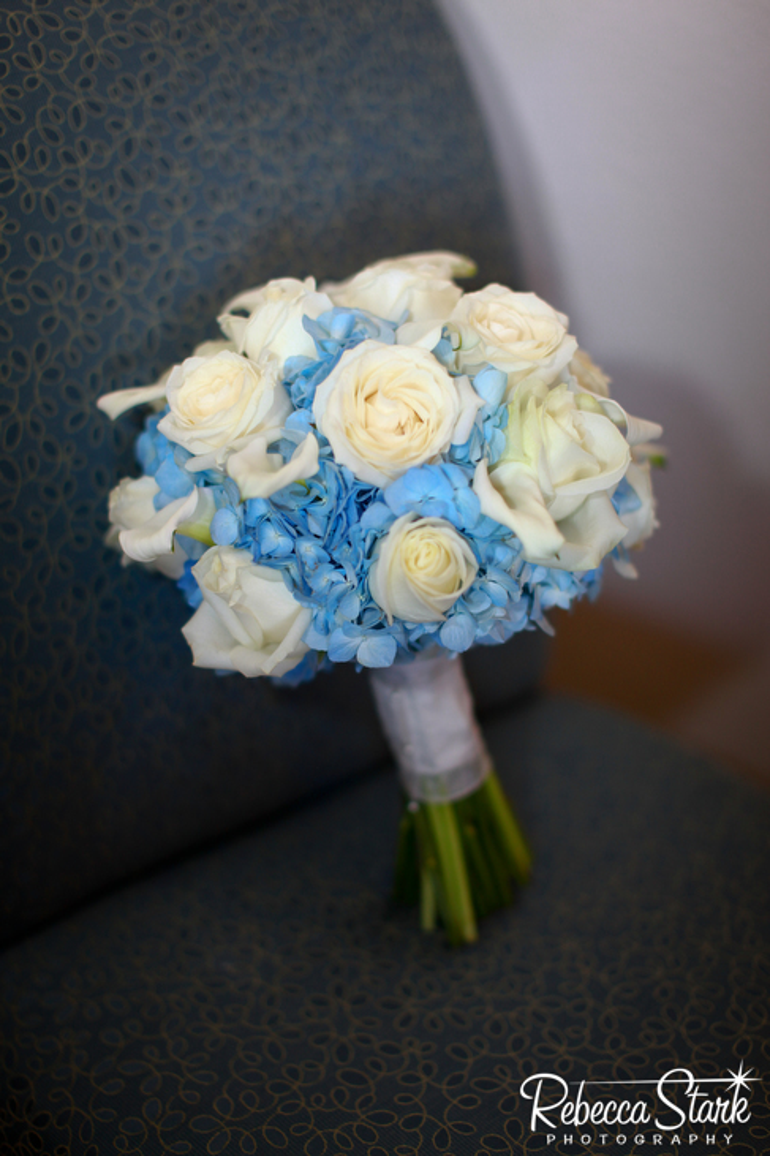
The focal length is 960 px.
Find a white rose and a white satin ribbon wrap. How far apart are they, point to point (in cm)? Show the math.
White rose: pixel (557, 478), depth: about 38.0 cm
White satin ribbon wrap: pixel (432, 728), depth: about 47.8 cm
Offset across the image: about 12.3 cm
Depth offset = 47.8 - 38.0 = 9.8 cm
Distance = sqrt(offset across the image^2 + depth offset^2) = sqrt(12.3^2 + 9.8^2) = 15.7 cm
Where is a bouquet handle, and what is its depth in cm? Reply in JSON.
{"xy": [446, 800], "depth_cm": 48.6}
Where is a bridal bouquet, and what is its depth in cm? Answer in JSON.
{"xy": [388, 519], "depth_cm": 36.9}
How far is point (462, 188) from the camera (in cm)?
59.0
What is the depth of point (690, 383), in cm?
63.3
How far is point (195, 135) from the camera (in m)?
0.493
